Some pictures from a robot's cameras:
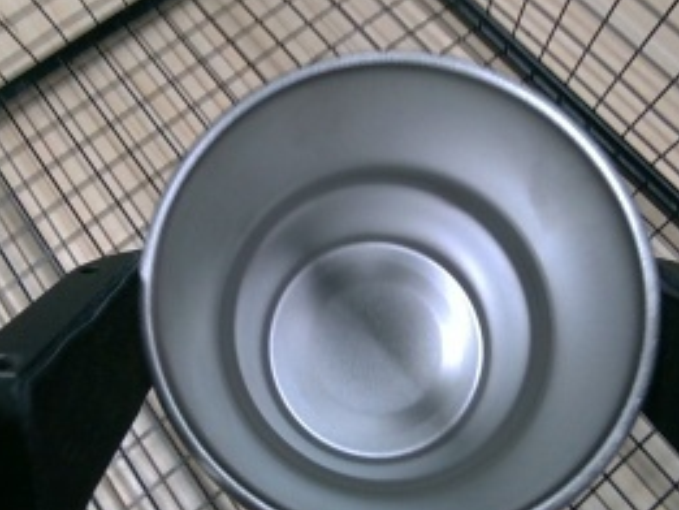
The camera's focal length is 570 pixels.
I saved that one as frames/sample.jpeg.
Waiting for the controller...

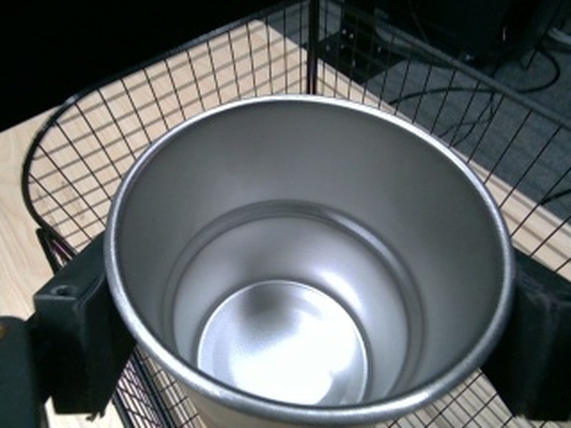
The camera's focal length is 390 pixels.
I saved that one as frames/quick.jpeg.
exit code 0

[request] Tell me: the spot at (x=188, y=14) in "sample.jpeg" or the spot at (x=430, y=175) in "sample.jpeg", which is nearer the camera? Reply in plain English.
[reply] The closer one is the spot at (x=430, y=175) in "sample.jpeg".
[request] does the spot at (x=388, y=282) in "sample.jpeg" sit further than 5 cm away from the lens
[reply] Yes
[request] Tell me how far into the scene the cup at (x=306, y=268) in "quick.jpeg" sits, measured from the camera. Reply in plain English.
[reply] Looks like 13.1 cm.
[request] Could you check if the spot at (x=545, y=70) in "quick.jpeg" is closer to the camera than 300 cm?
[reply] Yes
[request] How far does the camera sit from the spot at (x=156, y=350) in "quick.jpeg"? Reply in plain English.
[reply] Close to 5.4 cm.
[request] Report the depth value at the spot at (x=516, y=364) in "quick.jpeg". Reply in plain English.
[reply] Maybe 7.3 cm.
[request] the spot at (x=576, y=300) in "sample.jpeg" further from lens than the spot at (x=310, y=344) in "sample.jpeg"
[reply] No
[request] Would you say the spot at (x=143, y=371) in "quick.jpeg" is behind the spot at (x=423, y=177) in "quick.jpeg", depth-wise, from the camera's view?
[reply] Yes
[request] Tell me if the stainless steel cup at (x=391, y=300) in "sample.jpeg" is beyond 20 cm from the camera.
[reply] No
